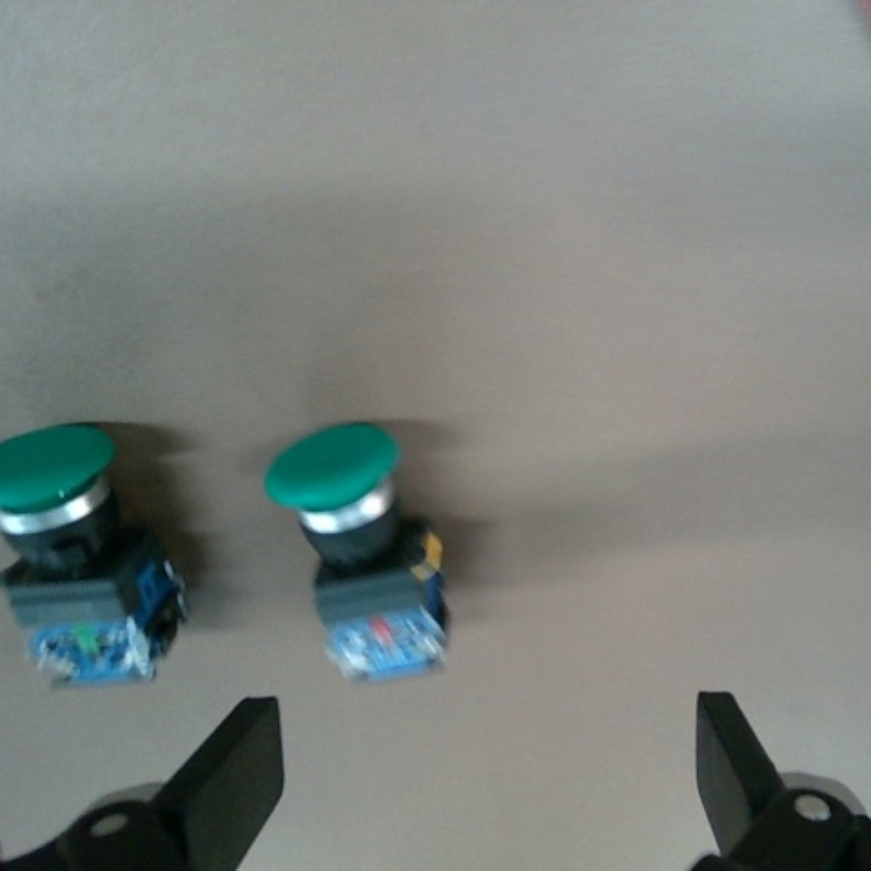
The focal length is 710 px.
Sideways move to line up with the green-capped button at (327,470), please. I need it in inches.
For the green-capped button at (327,470): 1.9in left.
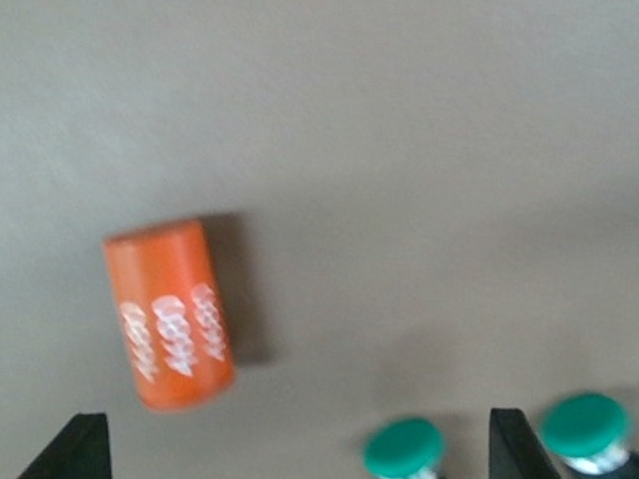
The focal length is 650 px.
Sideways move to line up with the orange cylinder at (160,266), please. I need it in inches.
For the orange cylinder at (160,266): 2.8in left.
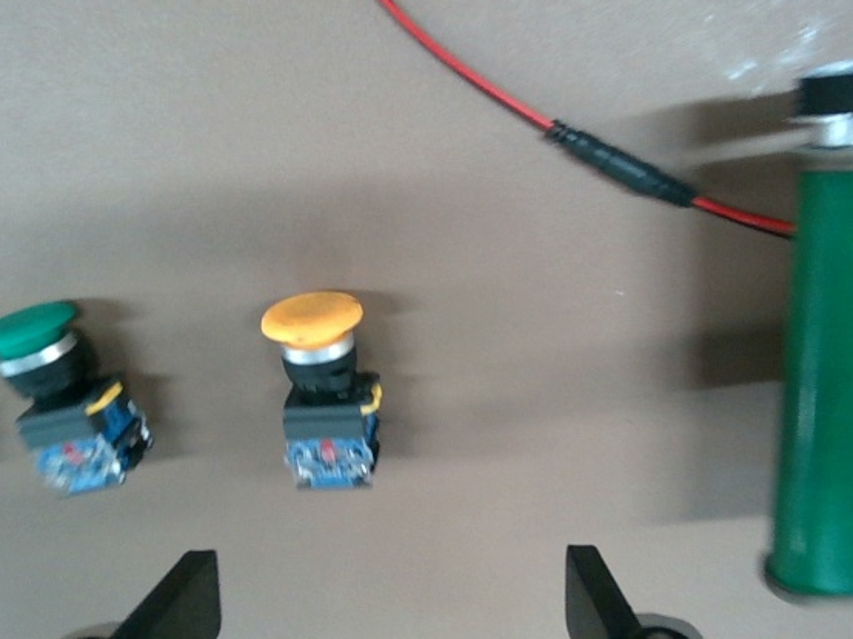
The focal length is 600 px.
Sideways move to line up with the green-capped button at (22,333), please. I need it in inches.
For the green-capped button at (22,333): 5.9in left.
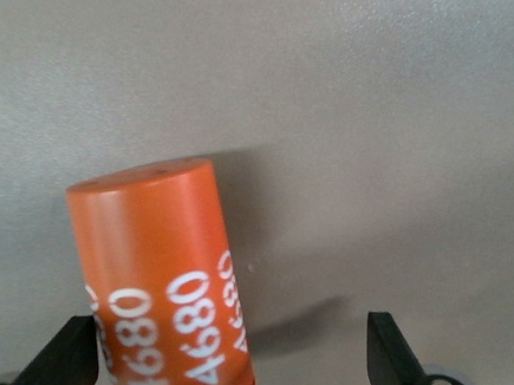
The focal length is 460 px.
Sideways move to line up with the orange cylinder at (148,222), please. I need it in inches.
For the orange cylinder at (148,222): 0.8in left.
